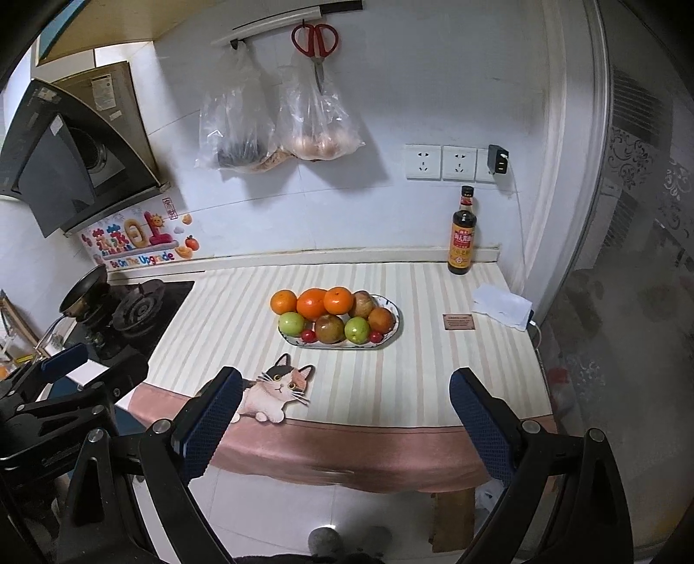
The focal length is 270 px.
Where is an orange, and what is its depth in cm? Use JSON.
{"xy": [338, 300], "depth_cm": 55.3}
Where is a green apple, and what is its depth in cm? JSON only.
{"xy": [358, 329], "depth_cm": 54.3}
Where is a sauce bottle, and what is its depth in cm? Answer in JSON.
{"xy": [463, 218], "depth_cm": 60.0}
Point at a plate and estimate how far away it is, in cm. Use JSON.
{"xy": [389, 304], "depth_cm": 62.3}
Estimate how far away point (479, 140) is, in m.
0.501
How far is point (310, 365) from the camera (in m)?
0.556
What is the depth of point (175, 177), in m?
0.636
